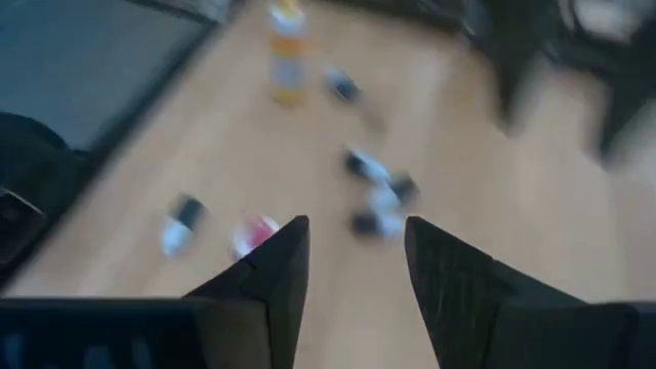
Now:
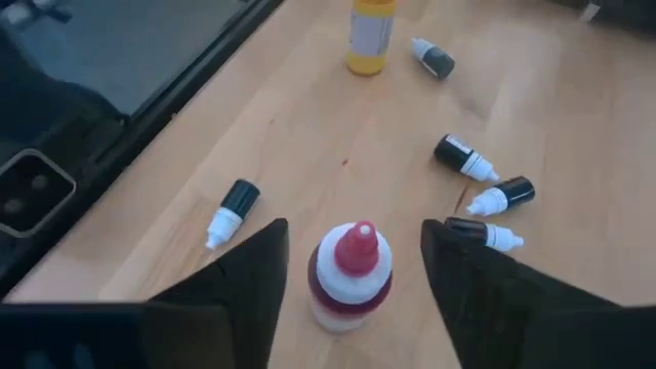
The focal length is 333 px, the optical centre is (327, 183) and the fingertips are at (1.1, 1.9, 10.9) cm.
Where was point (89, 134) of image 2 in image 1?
[51, 171]
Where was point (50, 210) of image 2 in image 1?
[23, 238]
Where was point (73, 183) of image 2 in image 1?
[42, 214]
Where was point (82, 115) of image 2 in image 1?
[45, 156]
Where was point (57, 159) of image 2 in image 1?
[25, 195]
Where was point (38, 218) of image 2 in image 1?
[11, 246]
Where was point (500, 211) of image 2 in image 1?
[391, 204]
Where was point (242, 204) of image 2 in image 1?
[190, 218]
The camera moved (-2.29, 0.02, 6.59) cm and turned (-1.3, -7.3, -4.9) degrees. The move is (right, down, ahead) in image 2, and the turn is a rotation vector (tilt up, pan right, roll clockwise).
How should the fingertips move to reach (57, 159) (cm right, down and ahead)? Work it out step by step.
Match in image 1: (25, 195)
Lens distortion: small
Corrected for the turn = (25, 195) rotated by (1.3, 7.3, 4.9) degrees = (95, 165)
Parallax in x = 95 - 57 = 38 px
Pixels from centre = 95 - 327 = -232 px
Depth = (focal length × move right - pixels from centre × move ahead) / parallax = (333 × (-2.29) - (-232) × 6.59) / 38 = (-762.57 - (-1528.88)) / 38 = 766.31 / 38 = 20.2 cm
Right of the camera ≈ -16.6 cm
Down from the camera ≈ -1.5 cm
From the fingertips = (right, down, depth) - fingertips = (-16.6, -1.5, 20.2) - (1.1, 1.9, 10.9) = (-17.7, -3.4, 9.3) cm
Between the fingers? no
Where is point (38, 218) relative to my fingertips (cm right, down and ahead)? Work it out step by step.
Match in image 1: (11, 246)
Lens distortion: small
Corrected for the turn = (11, 246) rotated by (1.3, 7.3, 4.9) degrees = (81, 210)
Parallax in x = 81 - 38 = 43 px
Pixels from centre = 81 - 327 = -246 px
Depth = (focal length × move right - pixels from centre × move ahead) / parallax = (333 × (-2.29) - (-246) × 6.59) / 43 = (-762.57 - (-1621.14)) / 43 = 858.57 / 43 = 20.0 cm
Right of the camera ≈ -17.6 cm
Down from the camera ≈ 2.1 cm
From the fingertips = (right, down, depth) - fingertips = (-17.6, 2.1, 20.0) - (1.1, 1.9, 10.9) = (-18.7, 0.2, 9.1) cm
Between the fingers? no
